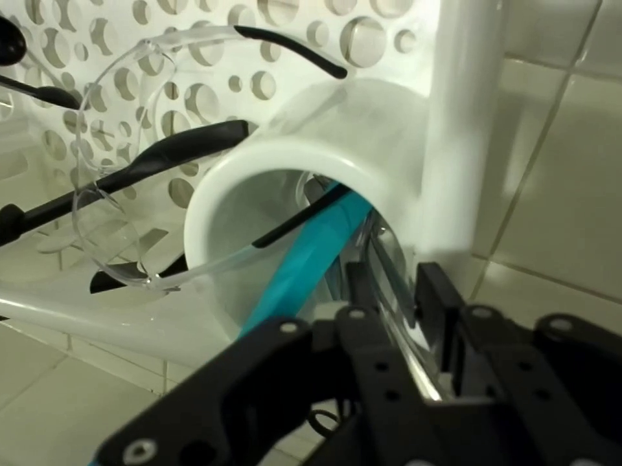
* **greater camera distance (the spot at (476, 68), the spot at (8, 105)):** the spot at (8, 105)
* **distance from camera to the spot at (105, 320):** 0.264 metres
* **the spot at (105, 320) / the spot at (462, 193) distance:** 0.205 metres
